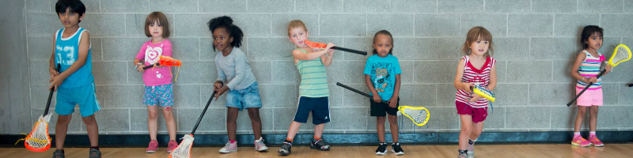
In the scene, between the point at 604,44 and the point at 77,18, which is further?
the point at 604,44

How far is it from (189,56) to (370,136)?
1.72 m

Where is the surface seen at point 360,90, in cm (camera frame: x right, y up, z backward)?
(38, -10, -425)

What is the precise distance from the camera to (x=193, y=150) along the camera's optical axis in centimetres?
414

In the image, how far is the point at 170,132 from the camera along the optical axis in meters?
4.11

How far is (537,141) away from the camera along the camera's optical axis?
436 cm

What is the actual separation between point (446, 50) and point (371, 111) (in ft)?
2.89

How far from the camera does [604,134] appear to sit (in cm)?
438

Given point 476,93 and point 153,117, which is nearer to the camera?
point 476,93

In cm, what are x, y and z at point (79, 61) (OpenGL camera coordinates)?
(-173, 13, -358)

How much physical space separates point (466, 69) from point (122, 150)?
288cm

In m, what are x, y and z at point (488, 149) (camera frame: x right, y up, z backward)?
(1.44, -0.59, -4.09)

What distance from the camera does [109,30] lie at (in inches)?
164

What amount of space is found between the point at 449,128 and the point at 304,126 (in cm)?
129

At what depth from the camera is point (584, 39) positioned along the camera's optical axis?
13.7 ft

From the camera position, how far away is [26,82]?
4238 mm

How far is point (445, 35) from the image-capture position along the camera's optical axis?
4223mm

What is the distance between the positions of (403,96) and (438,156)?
640mm

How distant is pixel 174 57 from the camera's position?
4.20 metres

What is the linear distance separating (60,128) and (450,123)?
3198 mm

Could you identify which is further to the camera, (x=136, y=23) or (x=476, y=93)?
(x=136, y=23)
